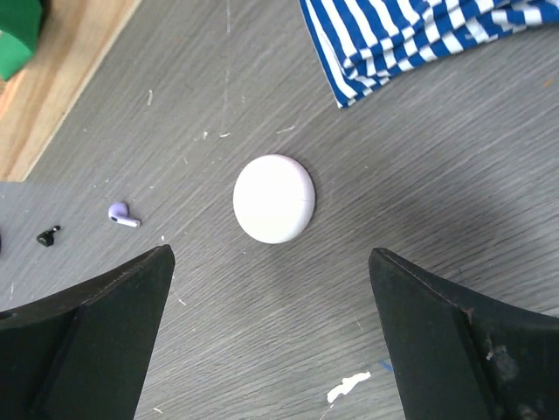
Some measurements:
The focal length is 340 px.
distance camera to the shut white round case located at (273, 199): 0.186 m
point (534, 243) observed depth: 0.135 m
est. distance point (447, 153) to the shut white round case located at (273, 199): 0.087 m
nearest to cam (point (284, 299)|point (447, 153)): Point (447, 153)
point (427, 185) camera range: 0.157 m
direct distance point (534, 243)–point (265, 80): 0.160 m
